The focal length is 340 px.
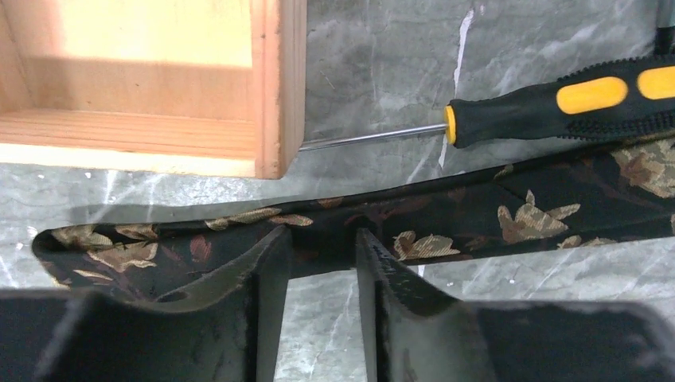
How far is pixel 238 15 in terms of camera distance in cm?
12.1

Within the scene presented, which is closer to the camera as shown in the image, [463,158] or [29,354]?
[29,354]

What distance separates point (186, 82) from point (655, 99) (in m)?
0.16

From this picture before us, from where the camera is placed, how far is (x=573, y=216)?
0.440 ft

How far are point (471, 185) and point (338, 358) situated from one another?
12.1cm

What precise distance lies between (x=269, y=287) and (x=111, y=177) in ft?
0.33

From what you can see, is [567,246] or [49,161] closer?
[49,161]

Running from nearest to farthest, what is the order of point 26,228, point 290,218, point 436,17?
point 436,17
point 290,218
point 26,228

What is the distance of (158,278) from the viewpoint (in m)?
0.15

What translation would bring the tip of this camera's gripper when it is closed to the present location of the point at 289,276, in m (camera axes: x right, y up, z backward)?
(-0.015, -0.020, -0.005)

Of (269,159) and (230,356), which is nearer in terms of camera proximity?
(230,356)

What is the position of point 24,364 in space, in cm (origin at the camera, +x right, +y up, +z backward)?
(-2.7, -1.5, -3.0)

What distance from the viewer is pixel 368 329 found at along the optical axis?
0.338 ft

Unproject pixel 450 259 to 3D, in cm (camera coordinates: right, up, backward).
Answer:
(5.0, -2.9, -15.0)

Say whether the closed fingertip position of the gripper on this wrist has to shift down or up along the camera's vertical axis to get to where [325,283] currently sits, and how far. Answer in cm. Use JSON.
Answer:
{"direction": "down", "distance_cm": 2.7}

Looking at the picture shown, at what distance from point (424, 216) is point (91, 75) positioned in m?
0.14

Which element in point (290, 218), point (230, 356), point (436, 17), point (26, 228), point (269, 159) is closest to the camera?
point (230, 356)

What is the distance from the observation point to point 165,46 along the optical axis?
0.416 feet

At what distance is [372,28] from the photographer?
0.405 feet

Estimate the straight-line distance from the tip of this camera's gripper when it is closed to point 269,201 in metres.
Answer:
0.03

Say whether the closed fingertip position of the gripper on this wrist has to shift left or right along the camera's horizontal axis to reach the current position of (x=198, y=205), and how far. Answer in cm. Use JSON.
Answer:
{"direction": "left", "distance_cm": 5.7}

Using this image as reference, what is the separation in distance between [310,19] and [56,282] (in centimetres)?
16.2

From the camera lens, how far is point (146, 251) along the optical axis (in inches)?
5.74

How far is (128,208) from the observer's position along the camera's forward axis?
16.0 centimetres

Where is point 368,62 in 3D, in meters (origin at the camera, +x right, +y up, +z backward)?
(0.012, 0.049, -0.128)

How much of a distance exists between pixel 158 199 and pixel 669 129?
0.649 ft

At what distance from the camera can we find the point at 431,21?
12.1 cm
